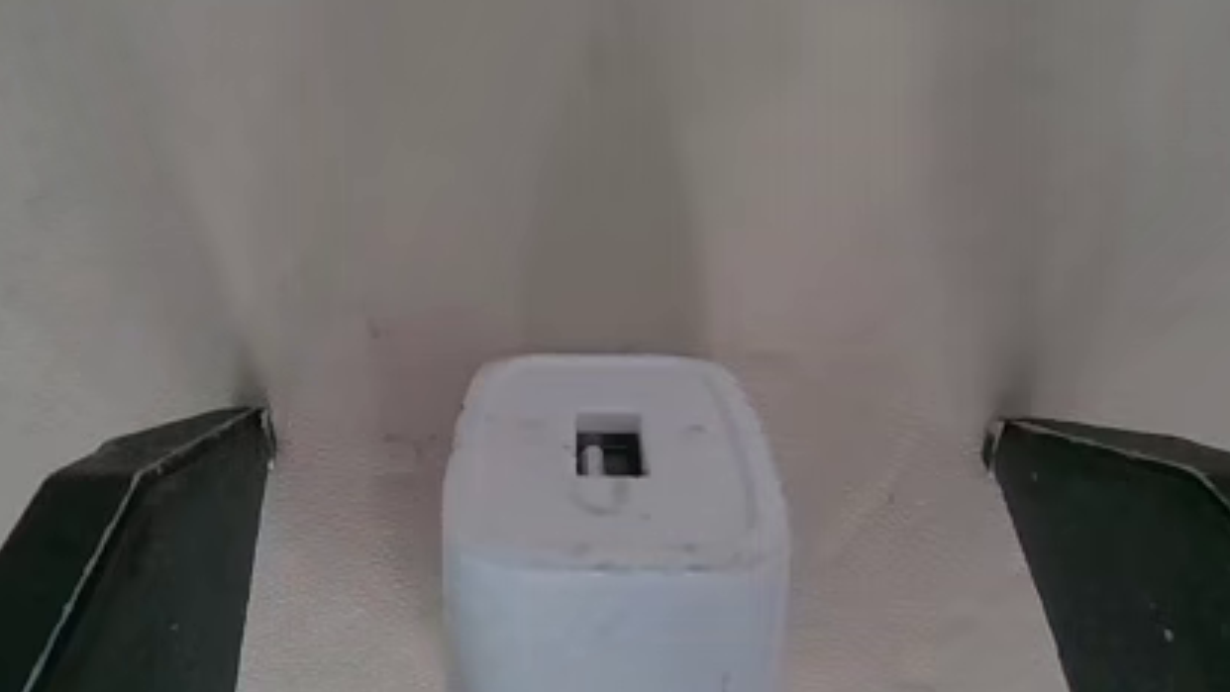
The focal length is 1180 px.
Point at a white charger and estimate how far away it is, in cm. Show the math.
Pixel: (610, 488)
Edges: (450, 687), (776, 687)
Apparent span = 776 − 450 = 326 px
True span ≈ 2.1 cm
Distance = focal length × true span ÷ apparent span = 1180 × 2.1 ÷ 326 = 7.6 cm
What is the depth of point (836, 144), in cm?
9.8
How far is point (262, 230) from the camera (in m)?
0.100
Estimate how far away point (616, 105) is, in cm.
9.7
